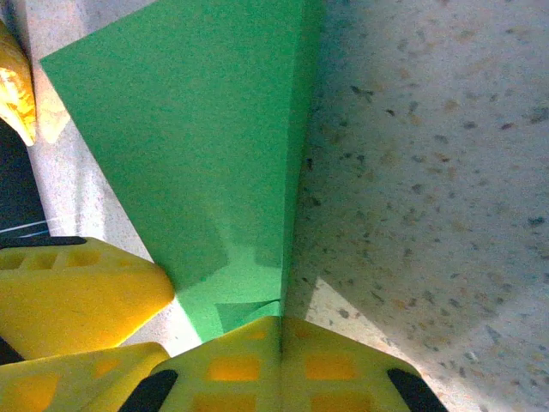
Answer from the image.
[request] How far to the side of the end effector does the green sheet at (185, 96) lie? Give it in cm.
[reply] Close to 2.5 cm left.
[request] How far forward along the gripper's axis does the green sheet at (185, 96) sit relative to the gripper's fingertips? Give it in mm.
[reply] 22 mm in the pointing direction.
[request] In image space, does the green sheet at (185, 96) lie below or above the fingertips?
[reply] In the picture, the green sheet at (185, 96) is above the fingertips.
